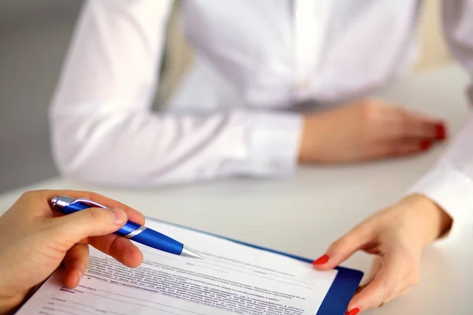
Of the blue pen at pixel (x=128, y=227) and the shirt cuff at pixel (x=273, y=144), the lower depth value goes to the blue pen.
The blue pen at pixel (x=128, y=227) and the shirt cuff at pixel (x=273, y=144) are 28 cm apart.
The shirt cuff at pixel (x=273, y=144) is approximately 7 cm in width.
